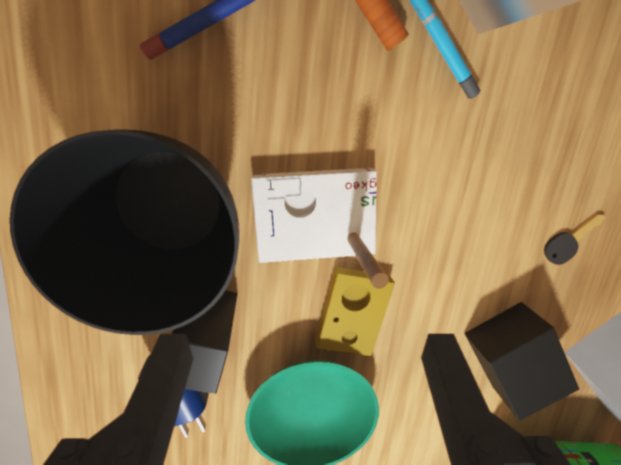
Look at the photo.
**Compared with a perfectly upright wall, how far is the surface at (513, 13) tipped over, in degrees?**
0

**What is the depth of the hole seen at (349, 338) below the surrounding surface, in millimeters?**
3

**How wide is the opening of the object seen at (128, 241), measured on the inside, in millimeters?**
93

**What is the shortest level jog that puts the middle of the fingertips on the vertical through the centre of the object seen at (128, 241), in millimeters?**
78

